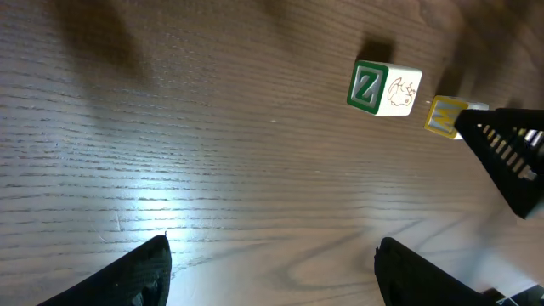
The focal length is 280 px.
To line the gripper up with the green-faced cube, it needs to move 6.6 centimetres to the right.
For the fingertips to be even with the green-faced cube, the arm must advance 9.4 centimetres.
